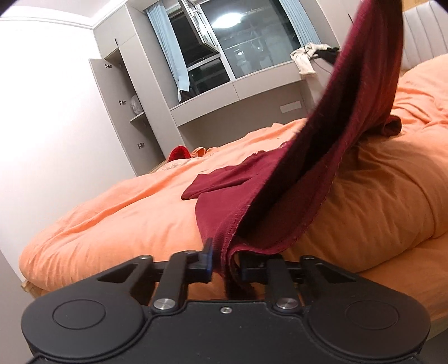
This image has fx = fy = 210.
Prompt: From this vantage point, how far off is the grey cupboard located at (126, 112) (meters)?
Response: 2.16 metres.

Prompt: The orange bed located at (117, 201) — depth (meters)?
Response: 0.63 metres.

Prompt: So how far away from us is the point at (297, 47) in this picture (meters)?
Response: 2.26 metres.

